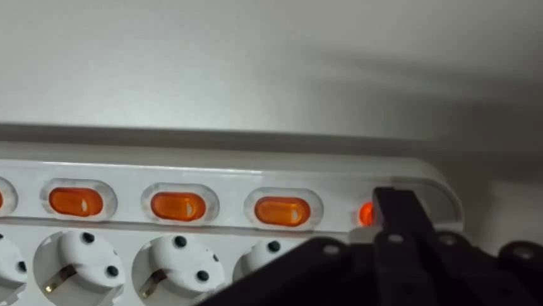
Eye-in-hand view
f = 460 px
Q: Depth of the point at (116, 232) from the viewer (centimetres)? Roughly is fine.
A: 19 centimetres
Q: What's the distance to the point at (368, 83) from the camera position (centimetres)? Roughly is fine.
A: 21 centimetres
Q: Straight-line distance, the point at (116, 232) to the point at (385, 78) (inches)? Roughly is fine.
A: 5 inches
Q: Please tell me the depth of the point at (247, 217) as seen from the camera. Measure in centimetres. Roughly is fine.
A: 19 centimetres
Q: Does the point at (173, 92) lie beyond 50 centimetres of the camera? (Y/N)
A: N
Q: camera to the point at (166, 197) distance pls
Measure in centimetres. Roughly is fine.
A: 19 centimetres
